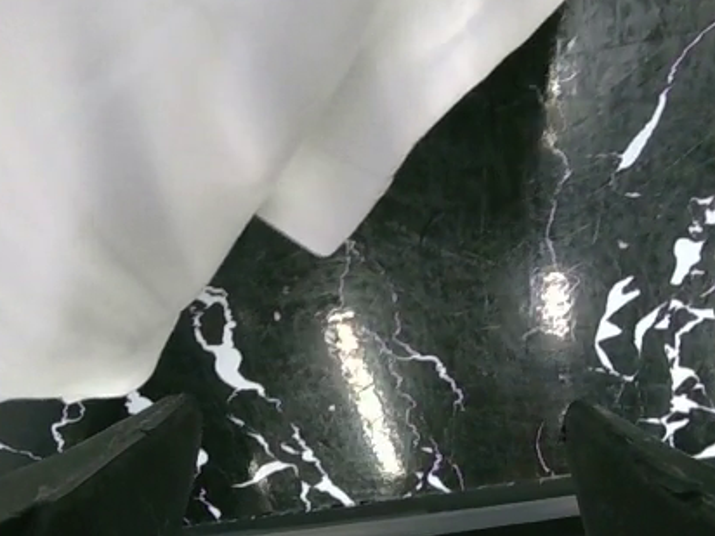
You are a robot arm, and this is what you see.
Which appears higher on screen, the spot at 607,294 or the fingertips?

The spot at 607,294.

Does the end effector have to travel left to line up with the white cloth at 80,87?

Yes.

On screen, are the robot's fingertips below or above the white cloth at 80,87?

Below.

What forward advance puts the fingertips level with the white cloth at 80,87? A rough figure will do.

Approx. 3 centimeters.

